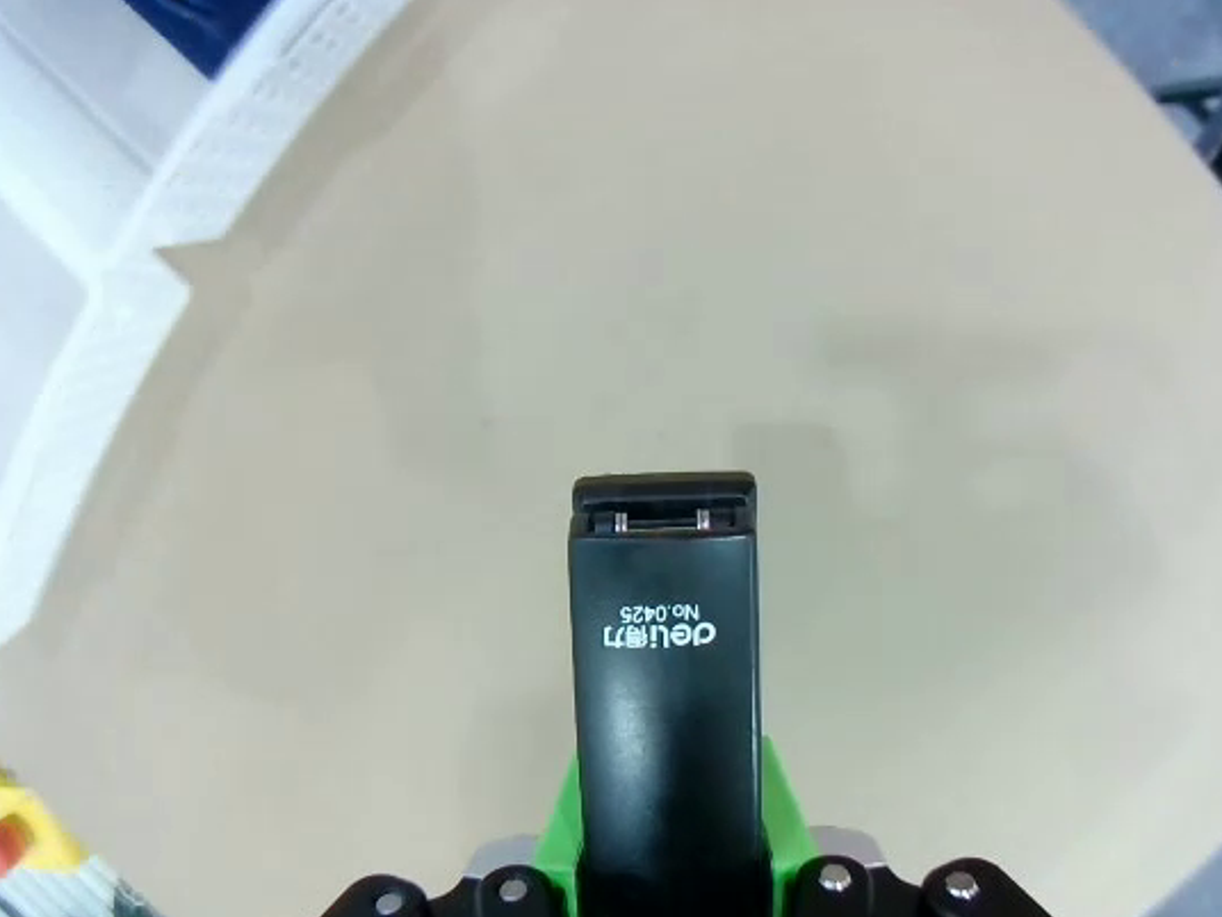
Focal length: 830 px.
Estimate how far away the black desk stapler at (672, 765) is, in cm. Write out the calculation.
True size: about 2.5 cm
Edges: (580, 768), (762, 764)
Size in the image = sqrt((762 - 580)^2 + (768 - 764)^2) = 182 px
Depth = focal length * true size / size in the image = 830 * 2.5 / 182 = 11.4 cm
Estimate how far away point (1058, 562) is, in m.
0.289
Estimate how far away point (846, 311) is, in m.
0.266
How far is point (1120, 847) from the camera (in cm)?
32.7
